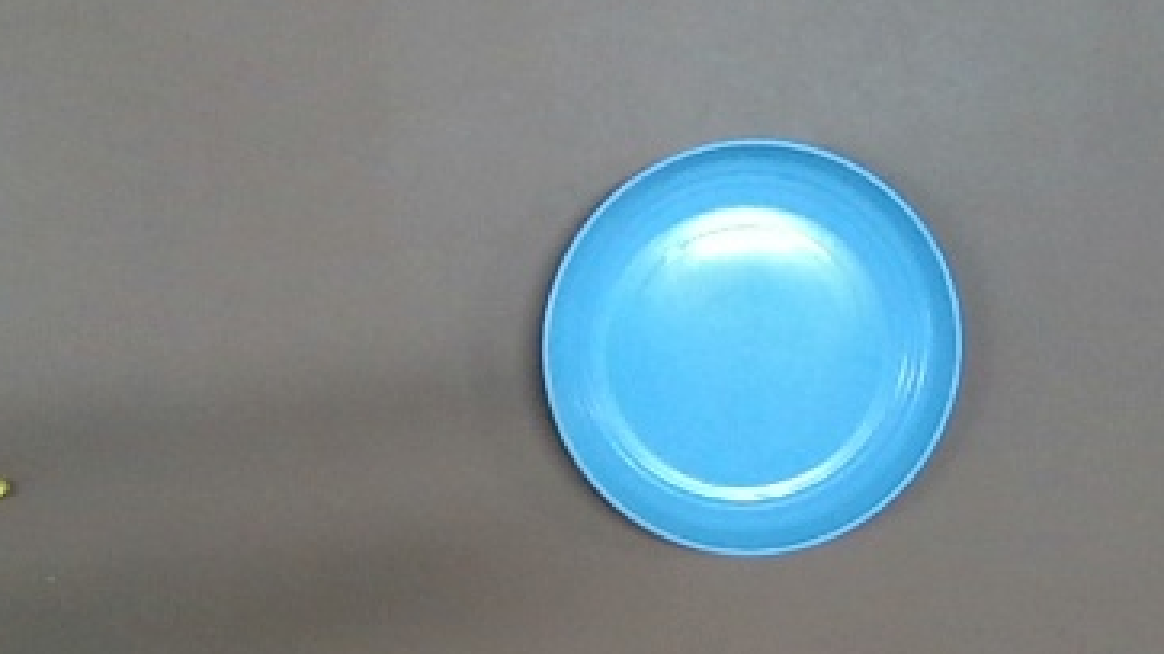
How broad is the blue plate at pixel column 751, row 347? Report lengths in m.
0.197 meters.

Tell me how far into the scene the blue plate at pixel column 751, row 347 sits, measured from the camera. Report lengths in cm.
60.2 centimeters.

